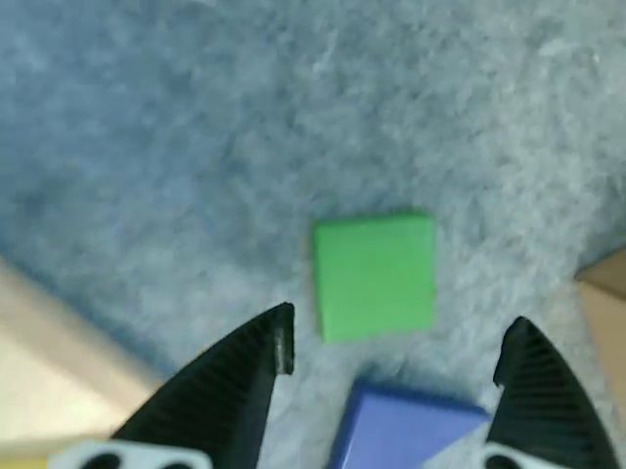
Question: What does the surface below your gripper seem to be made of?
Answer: Concrete or stone, mottled grey

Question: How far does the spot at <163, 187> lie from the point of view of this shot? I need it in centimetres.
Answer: The spot at <163, 187> sits about 12.0 cm away.

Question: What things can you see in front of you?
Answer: A green block, a blue block, parts of brown and tan objects, and black gripper fingers

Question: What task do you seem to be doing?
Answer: I seem to be reaching down to pick up a block between my gripper fingers.

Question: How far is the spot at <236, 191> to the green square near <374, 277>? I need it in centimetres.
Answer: Just about 4.7 cm.

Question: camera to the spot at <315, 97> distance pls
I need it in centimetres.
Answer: The camera is 12.3 cm from the spot at <315, 97>.

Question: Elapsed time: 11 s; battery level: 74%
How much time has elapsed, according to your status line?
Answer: 11 seconds

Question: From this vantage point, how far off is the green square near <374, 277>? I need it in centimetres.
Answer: Looks like 13.0 cm.

